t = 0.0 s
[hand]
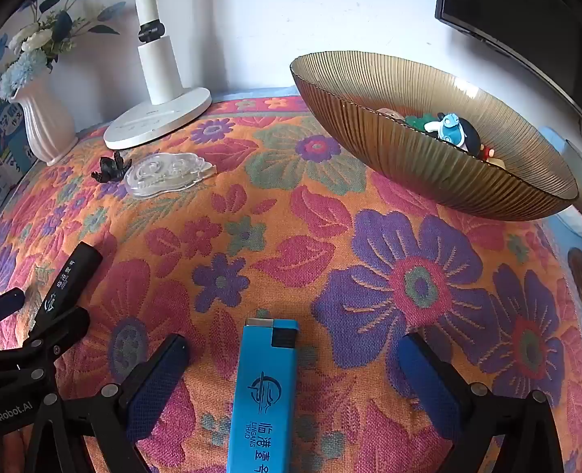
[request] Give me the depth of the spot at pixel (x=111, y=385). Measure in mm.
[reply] ~58 millimetres
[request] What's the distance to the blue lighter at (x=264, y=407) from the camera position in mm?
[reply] ~78 millimetres
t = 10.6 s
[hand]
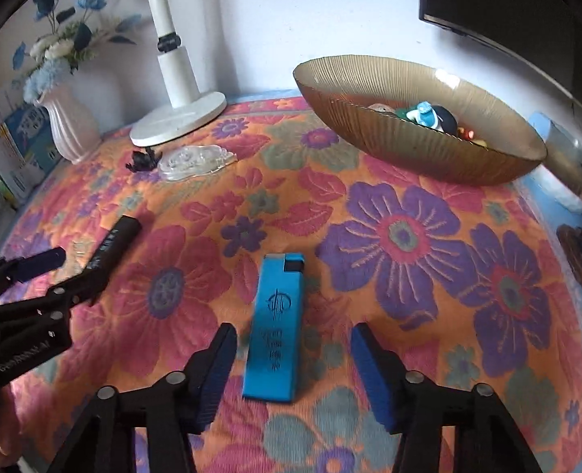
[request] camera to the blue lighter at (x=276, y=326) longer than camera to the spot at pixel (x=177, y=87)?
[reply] no
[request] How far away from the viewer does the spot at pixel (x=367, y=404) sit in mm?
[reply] ~96 millimetres
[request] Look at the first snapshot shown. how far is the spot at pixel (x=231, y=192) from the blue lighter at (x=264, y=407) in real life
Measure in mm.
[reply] ~138 millimetres
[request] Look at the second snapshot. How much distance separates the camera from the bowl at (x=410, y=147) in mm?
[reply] ~148 millimetres
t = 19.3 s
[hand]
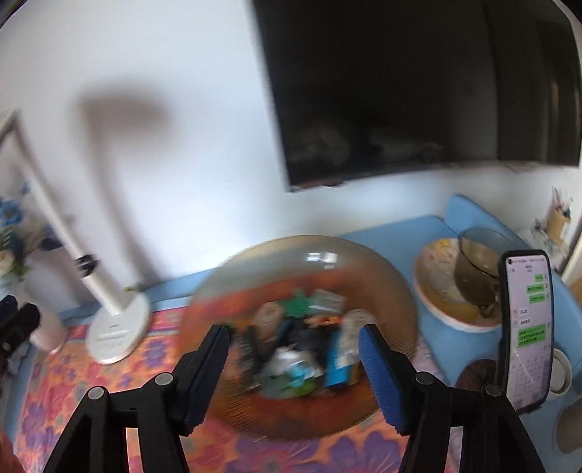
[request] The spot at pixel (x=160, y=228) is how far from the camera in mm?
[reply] ~405 millimetres
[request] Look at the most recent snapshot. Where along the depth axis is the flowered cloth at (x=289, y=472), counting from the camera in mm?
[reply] ~166 millimetres
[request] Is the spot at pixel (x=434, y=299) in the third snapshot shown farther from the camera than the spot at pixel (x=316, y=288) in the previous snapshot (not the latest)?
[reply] yes
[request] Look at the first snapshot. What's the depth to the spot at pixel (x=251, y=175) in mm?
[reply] ~185 millimetres
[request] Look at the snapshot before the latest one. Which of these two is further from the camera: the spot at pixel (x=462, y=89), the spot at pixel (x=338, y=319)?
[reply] the spot at pixel (x=462, y=89)
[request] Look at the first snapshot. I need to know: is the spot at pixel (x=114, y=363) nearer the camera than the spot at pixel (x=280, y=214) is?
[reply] yes
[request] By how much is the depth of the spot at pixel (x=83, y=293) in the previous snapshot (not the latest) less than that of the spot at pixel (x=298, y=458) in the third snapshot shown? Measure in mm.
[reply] 47 millimetres
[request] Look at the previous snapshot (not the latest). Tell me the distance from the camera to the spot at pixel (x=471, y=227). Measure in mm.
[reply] ~160 millimetres
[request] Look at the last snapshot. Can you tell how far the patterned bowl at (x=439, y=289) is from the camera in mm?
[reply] ~326 millimetres
